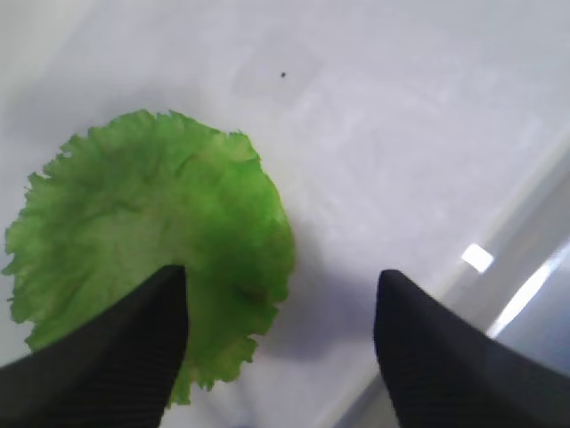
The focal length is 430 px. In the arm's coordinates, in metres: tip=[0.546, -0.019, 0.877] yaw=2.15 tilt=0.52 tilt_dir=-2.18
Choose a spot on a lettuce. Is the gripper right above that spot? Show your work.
Lettuce: pixel (133, 222)
Spot straight below the gripper: (315, 274)
Offset right in the picture ≈ -0.071 m
Offset up in the picture ≈ 0.021 m
Picture right, in the arm's axes = (cos(yaw), sin(yaw)) = (cos(2.15), sin(2.15)) = (-0.547, 0.837)
Picture up, in the arm's axes = (-sin(yaw), cos(yaw)) = (-0.837, -0.547)
Move = offset right · picture right + offset up · picture up = -0.071 · (-0.547, 0.837) + 0.021 · (-0.837, -0.547) = (0.021, -0.071) m
New position = tip + move = (0.546, -0.019) + (0.021, -0.071) = (0.567, -0.090) m
Distance to move = √(0.021² + (-0.071)²) = 0.074 m
Lined up (within 0.02 m)? 0.074 ≥ 0.02, so no
